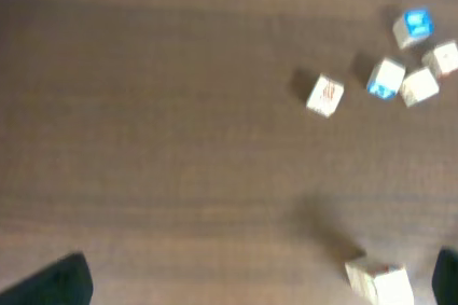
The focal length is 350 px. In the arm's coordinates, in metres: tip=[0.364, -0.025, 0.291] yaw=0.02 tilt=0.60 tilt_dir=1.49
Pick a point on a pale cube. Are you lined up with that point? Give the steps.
Pale cube: pixel (379, 283)
Spot straight below the gripper: (243, 214)
Gap right in the image ≈ 0.121 m
Gap up in the image ≈ -0.055 m
Image right, in the arm's axes = (cos(yaw), sin(yaw)) = (cos(0.02), sin(0.02)) = (1.000, 0.020)
Image up, in the arm's axes = (-sin(yaw), cos(yaw)) = (-0.020, 1.000)
Move = gap right × image right + gap up × image up = 0.121 × (1.000, 0.020) + (-0.055) × (-0.020, 1.000) = (0.122, -0.053) m
New position = tip + move = (0.364, -0.025) + (0.122, -0.053) = (0.486, -0.078) m
Distance to move = √(0.122² + (-0.053)²) = 0.133 m
Lined up (within 0.02 m)? 0.133 ≥ 0.02, so no
